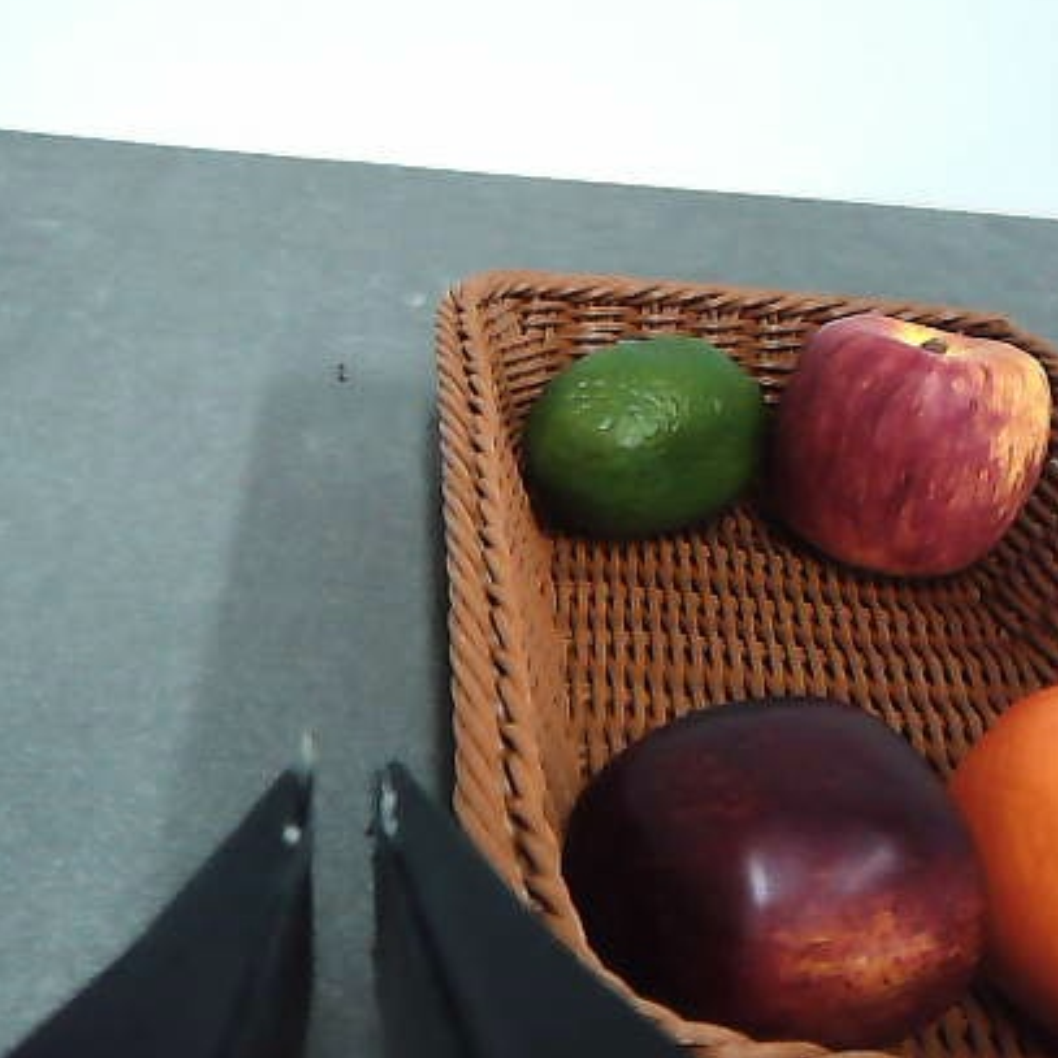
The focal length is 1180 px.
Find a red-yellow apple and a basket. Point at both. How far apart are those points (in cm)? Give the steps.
Red-yellow apple: at (913, 427), depth ≈ 31.7 cm
Basket: at (586, 643), depth ≈ 31.8 cm
Offset in the image plane ≈ 10.4 cm
Depth offset = 31.8 - 31.7 = 0.1 cm
Total distance = sqrt(offset in the image plane^2 + depth offset^2) = sqrt(10.4^2 + 0.1^2) = 10.4 cm
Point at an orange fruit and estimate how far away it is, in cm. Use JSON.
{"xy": [1054, 791], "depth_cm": 21.0}
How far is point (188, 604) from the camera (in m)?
0.341
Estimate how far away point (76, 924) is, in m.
0.246
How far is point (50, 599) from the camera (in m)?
0.337
